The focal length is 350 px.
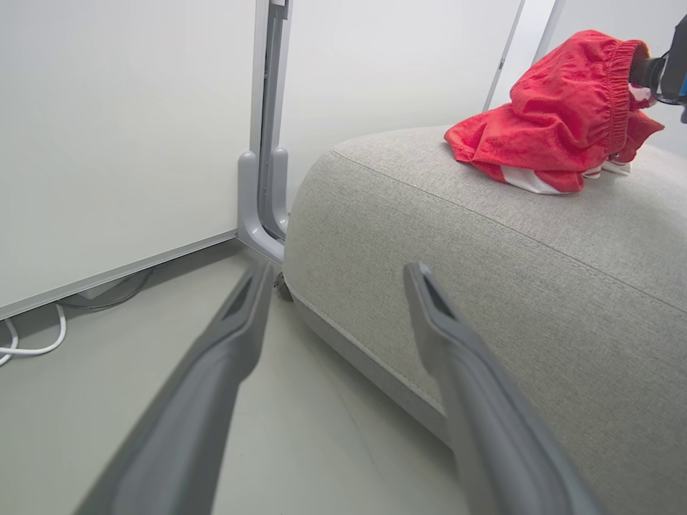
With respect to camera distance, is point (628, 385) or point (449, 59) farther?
point (449, 59)

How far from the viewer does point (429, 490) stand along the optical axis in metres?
0.44

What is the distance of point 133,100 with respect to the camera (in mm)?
467

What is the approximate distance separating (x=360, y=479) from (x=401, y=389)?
0.402 feet

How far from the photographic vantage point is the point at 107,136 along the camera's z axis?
0.47m

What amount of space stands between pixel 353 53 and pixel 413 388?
0.67 metres

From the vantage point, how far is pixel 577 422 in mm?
287

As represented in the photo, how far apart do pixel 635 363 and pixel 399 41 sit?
82.7 cm

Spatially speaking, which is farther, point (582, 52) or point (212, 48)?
point (212, 48)

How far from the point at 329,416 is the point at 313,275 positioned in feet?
0.67

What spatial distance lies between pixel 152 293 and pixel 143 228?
0.14 meters

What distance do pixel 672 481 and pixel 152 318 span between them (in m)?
0.67

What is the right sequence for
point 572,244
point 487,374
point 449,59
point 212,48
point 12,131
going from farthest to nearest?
1. point 449,59
2. point 212,48
3. point 12,131
4. point 572,244
5. point 487,374

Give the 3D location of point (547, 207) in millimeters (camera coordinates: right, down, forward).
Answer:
(193, -47, 322)

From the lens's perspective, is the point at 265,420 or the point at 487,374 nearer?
the point at 487,374

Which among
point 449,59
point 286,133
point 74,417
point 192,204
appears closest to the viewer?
point 74,417

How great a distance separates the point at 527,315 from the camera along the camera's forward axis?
296 millimetres

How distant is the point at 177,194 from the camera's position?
23.15 inches

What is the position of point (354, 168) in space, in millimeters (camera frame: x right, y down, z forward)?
(14, -107, 415)

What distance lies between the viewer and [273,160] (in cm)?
70.7

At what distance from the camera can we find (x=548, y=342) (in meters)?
0.29

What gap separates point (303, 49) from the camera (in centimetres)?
63.4

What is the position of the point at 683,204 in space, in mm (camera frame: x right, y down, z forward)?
(381, -58, 369)
